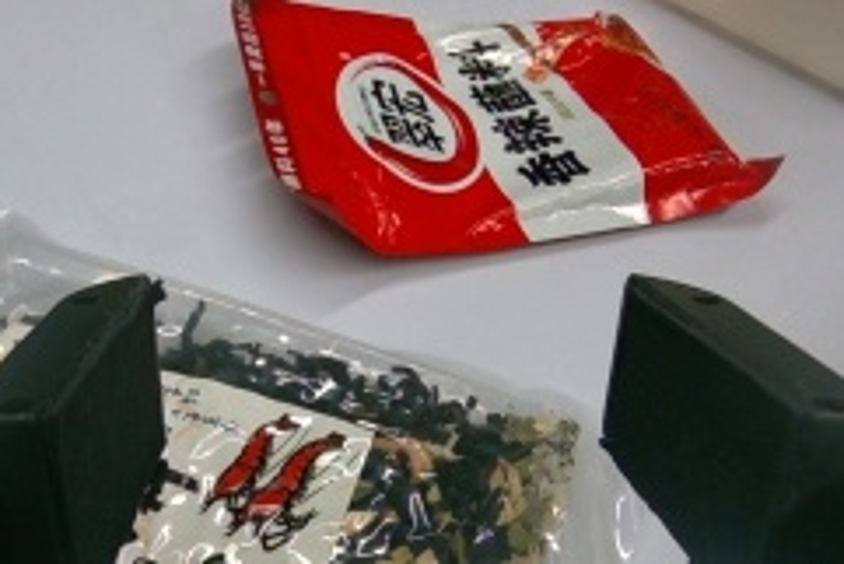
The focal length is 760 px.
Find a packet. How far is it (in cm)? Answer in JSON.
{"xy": [471, 138], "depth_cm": 33.9}
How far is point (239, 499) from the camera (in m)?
0.204
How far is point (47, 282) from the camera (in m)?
0.266
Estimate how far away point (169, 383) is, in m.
0.231
